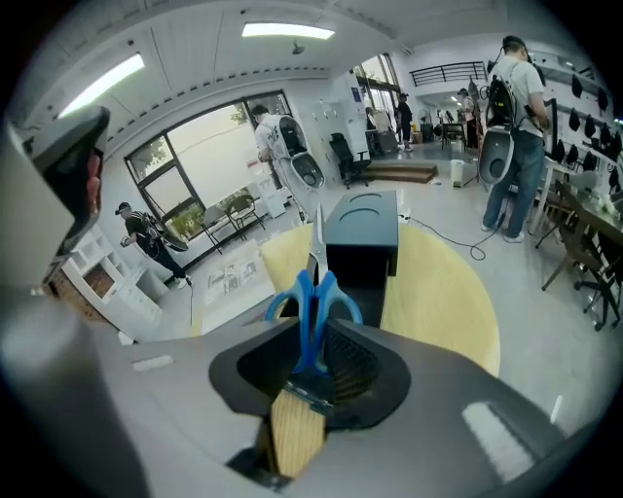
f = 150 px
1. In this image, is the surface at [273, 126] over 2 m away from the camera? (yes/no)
no
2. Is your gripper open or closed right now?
Your question is about my gripper, and it looks closed on something.
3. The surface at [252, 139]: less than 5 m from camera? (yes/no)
yes
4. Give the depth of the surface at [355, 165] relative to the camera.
2.54 m
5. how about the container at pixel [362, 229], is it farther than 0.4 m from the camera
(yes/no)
no
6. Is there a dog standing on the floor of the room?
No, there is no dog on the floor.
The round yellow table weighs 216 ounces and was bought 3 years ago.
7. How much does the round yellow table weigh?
216 ounces
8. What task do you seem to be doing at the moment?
Handling a pair of scissors
